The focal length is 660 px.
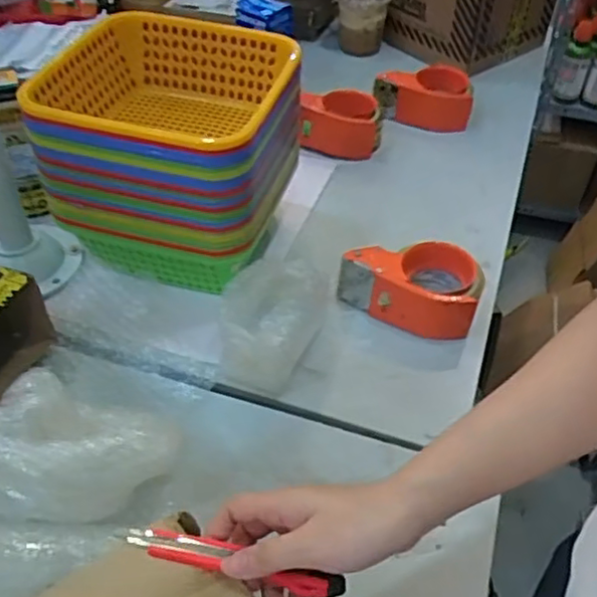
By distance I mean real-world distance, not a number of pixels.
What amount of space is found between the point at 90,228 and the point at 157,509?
28.0cm

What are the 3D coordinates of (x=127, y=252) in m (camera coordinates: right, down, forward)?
(-0.177, -0.048, 0.692)

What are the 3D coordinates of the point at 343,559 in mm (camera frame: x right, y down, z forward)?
(26, 149, 383)

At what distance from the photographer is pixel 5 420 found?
48.5 centimetres

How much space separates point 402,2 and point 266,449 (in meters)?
0.863

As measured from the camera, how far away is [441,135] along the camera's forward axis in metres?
1.000

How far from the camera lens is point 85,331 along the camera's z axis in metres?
0.677

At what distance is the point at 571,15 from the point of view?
1560mm

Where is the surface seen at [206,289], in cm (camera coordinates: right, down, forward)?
(-10.0, -0.9, 72.5)

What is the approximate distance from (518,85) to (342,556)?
0.957 metres

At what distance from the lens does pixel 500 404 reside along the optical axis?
395 mm

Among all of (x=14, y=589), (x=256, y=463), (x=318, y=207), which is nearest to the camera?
(x=14, y=589)

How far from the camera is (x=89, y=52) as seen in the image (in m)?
0.687

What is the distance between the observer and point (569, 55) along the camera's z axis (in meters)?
1.632

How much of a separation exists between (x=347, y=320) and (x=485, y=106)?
0.530 m

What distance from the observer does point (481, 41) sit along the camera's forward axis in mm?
1100

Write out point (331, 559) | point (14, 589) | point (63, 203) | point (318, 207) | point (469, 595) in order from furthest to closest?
point (318, 207) > point (63, 203) > point (469, 595) > point (14, 589) > point (331, 559)

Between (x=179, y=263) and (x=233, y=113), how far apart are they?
189 mm

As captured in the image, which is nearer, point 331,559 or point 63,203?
point 331,559

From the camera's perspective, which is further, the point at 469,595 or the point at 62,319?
the point at 62,319

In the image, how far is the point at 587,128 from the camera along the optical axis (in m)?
1.741

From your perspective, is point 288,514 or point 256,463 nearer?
point 288,514

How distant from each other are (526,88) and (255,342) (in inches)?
29.70
